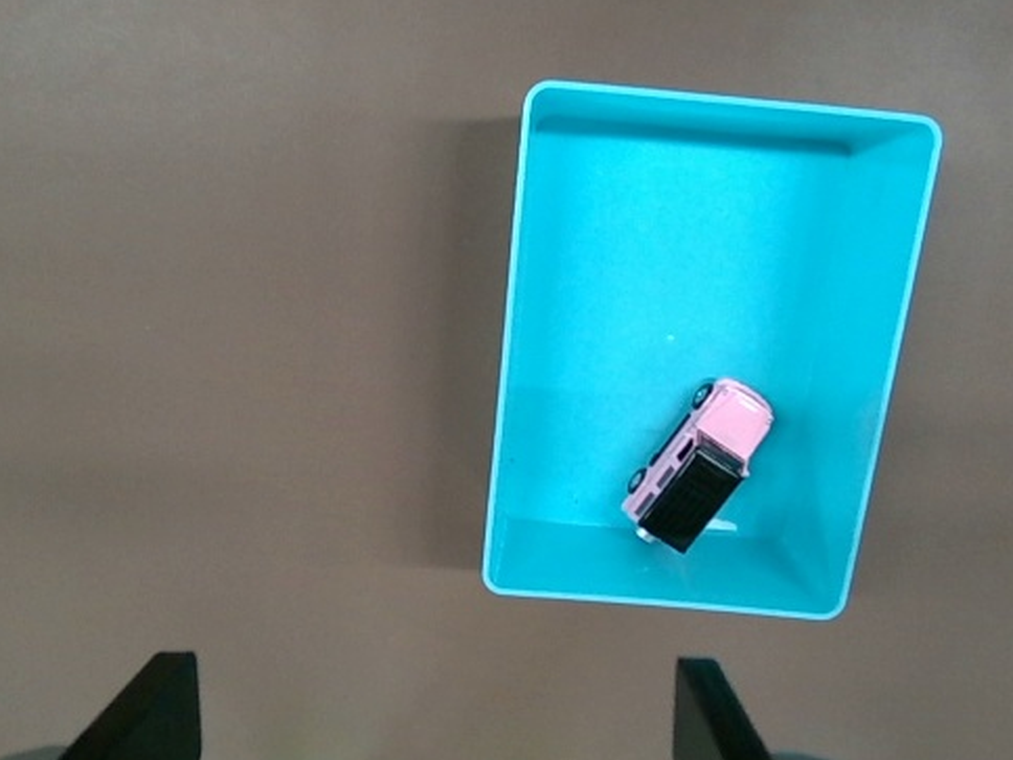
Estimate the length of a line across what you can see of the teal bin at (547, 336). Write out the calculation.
Real size ≈ 25.6 cm
Opposite edges: (504, 335), (896, 371)
Size in pixels = sqrt((896 - 504)^2 + (371 - 335)^2) = 394 px
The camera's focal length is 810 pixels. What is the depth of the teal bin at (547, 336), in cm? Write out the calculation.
Depth = focal length * real size / size in pixels = 810 * 25.6 / 394 = 52.6 cm
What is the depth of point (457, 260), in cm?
57.3
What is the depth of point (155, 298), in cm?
58.3
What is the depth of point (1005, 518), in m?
0.609
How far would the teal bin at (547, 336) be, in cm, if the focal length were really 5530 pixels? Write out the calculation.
Depth = focal length * real size / size in pixels = 5530 * 25.6 / 394 = 359.3 cm
